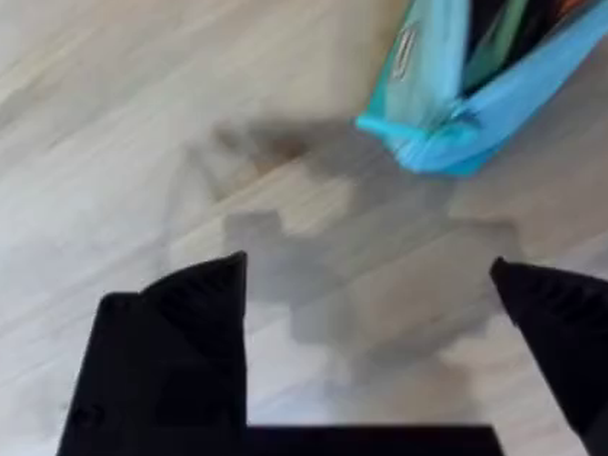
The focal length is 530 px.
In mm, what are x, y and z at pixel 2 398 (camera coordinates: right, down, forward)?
(-223, 126, 368)

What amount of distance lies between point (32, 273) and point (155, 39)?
18.5 cm

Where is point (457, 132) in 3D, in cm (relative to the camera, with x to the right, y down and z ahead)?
(7.3, -4.5, 26.4)

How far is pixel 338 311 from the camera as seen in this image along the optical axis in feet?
1.18

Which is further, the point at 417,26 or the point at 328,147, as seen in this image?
the point at 328,147

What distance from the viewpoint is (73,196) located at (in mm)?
356

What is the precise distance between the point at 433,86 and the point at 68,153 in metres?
0.24

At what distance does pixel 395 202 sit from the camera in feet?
1.16

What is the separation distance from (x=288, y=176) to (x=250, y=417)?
0.556ft

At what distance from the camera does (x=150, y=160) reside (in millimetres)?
354

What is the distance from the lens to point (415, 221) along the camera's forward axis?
0.35m

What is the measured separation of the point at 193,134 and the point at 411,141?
146 mm

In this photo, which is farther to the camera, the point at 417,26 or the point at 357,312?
the point at 357,312

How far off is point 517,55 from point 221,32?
0.18 meters

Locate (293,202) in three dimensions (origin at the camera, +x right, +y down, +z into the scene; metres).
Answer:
(-0.007, -0.017, 0.354)

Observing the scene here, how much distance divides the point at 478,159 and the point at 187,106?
0.19 metres

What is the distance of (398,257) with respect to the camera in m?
0.35

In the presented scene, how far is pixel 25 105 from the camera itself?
1.157 feet

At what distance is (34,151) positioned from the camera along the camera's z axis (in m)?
0.35

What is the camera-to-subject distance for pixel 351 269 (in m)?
0.36
